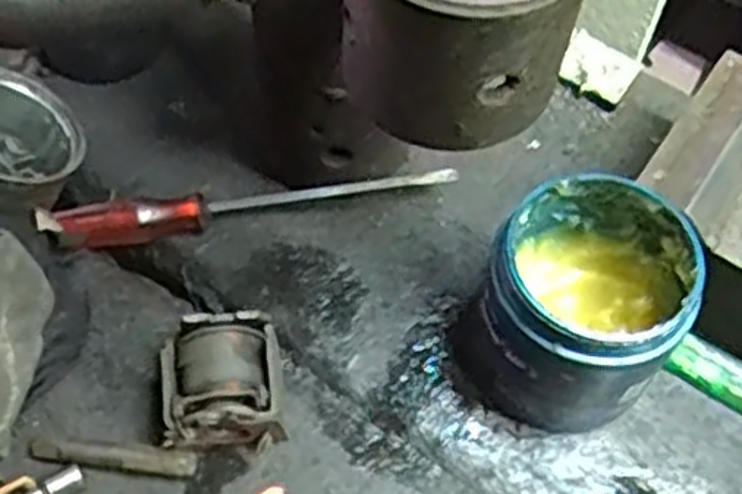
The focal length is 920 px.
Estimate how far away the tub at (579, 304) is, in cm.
44.1
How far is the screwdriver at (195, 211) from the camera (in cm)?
52.0
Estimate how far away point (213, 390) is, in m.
0.43
